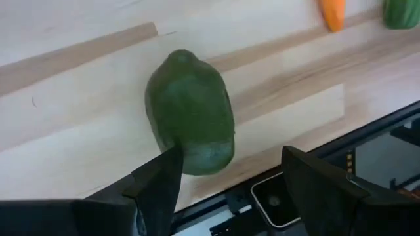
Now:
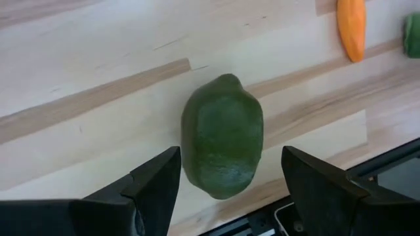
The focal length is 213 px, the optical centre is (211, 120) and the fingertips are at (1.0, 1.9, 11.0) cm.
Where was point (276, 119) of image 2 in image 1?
[252, 92]
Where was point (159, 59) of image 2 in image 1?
[120, 22]
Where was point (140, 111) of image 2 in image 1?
[103, 81]
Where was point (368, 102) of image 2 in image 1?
[346, 75]
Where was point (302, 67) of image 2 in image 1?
[277, 37]
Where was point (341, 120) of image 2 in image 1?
[318, 94]
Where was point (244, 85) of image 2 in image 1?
[216, 55]
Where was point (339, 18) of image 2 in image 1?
out of view
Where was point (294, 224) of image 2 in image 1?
[270, 198]
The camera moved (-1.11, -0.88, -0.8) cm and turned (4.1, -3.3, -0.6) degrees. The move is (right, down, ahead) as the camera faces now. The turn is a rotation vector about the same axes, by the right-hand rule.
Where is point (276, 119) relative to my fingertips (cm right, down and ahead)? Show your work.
In image 1: (252, 92)
Lens distortion: small
With the camera's turn undone = (252, 92) rotated by (-4.1, 3.3, 0.6) degrees = (265, 108)
Parallax in x = 265 - 276 = -11 px
Pixels from centre = 265 - 211 = 54 px
Depth = (focal length × move right - pixels from centre × move ahead) / parallax = (213 × (-1.11) - 54 × (-0.8)) / (-11) = (-236.43 - (-43.2)) / (-11) = -193.23 / (-11) = 17.6 cm
Right of the camera = (x - centre x) × depth / focal length = (276 - 211) × 17.6 / 213 = 5.4 cm
Down from the camera = (y - centre y) × depth / focal length = (119 - 120) × 17.6 / 213 = -0.1 cm
From the fingertips = (right, down, depth) - fingertips = (5.4, -0.1, 17.6) - (1.0, 1.9, 11.0) = (4.4, -2.0, 6.6) cm
Between the fingers? no
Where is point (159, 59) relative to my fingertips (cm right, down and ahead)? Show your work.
In image 1: (120, 22)
Lens distortion: small
With the camera's turn undone = (120, 22) rotated by (-4.1, 3.3, 0.6) degrees = (137, 41)
Parallax in x = 137 - 159 = -22 px
Pixels from centre = 137 - 211 = -74 px
Depth = (focal length × move right - pixels from centre × move ahead) / parallax = (213 × (-1.11) - (-74) × (-0.8)) / (-22) = (-236.43 - 59.2) / (-22) = -295.63 / (-22) = 13.4 cm
Right of the camera = (x - centre x) × depth / focal length = (159 - 211) × 13.4 / 213 = -3.3 cm
Down from the camera = (y - centre y) × depth / focal length = (59 - 120) × 13.4 / 213 = -3.8 cm
From the fingertips = (right, down, depth) - fingertips = (-3.3, -3.8, 13.4) - (1.0, 1.9, 11.0) = (-4.3, -5.7, 2.4) cm
Between the fingers? no
